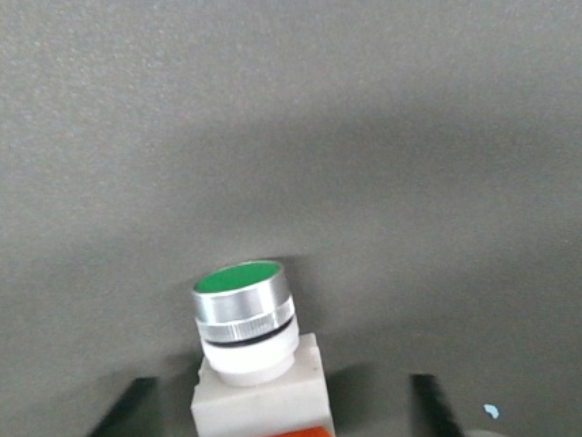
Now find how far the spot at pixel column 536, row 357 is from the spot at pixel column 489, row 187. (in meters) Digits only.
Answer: 0.063
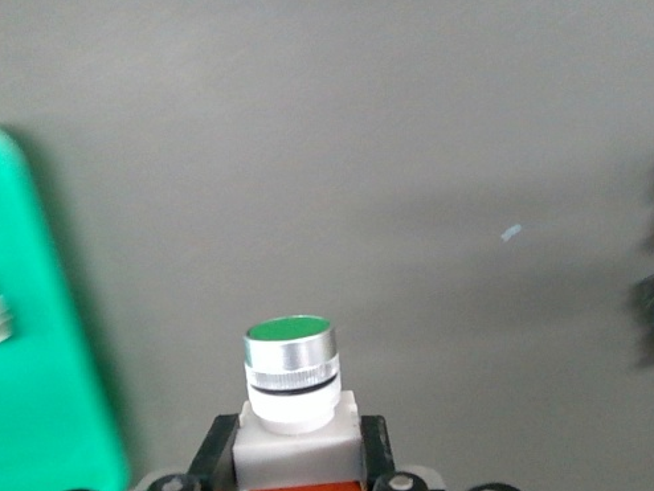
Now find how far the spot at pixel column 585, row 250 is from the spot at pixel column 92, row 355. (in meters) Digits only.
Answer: 0.409
